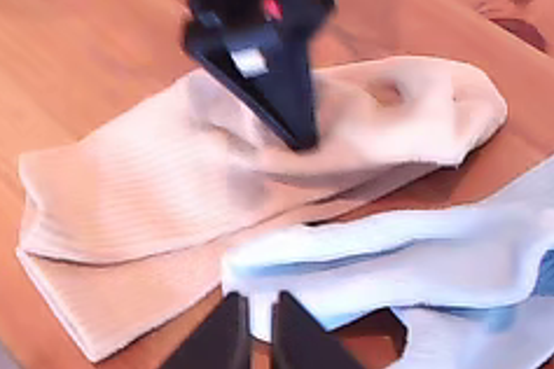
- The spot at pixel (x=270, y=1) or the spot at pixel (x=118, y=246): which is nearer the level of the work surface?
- The spot at pixel (x=118, y=246) is lower.
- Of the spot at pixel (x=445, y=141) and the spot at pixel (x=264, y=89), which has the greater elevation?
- The spot at pixel (x=264, y=89) is higher.
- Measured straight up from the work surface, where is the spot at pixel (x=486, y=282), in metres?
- Its height is 0.042 metres.
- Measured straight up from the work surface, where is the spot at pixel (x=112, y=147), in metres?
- It's 0.000 metres up.
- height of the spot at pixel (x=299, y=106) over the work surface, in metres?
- It's 0.056 metres up.
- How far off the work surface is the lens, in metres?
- It's 0.399 metres up.
